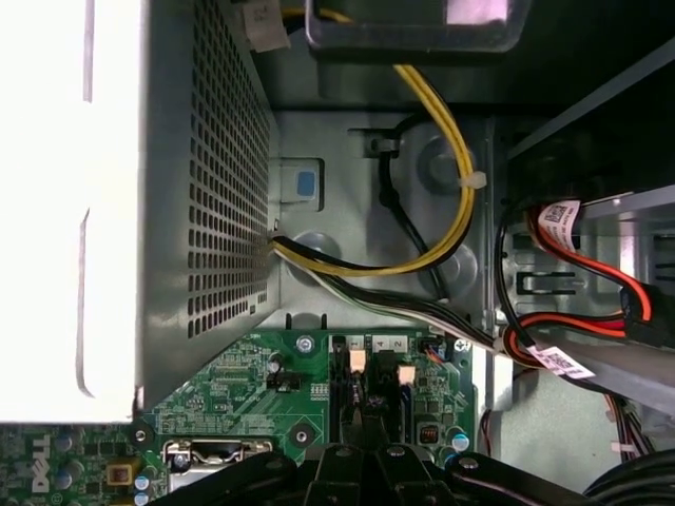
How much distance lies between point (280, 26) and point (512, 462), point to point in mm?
223 mm

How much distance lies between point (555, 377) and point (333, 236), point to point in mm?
136 mm

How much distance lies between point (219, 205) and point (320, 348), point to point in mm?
115 mm

